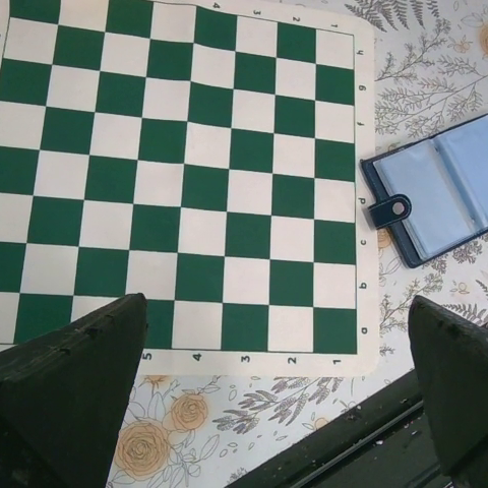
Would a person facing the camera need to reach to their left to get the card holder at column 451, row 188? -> Yes
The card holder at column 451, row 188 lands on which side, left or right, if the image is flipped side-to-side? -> Left
